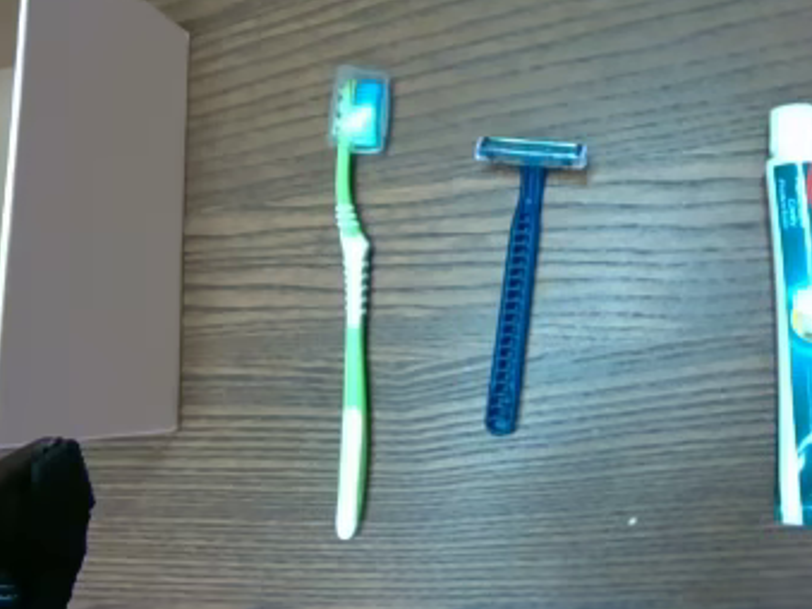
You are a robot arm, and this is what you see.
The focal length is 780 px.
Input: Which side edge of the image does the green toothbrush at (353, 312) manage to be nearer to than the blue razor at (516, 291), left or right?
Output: left
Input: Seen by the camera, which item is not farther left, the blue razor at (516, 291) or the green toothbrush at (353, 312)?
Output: the blue razor
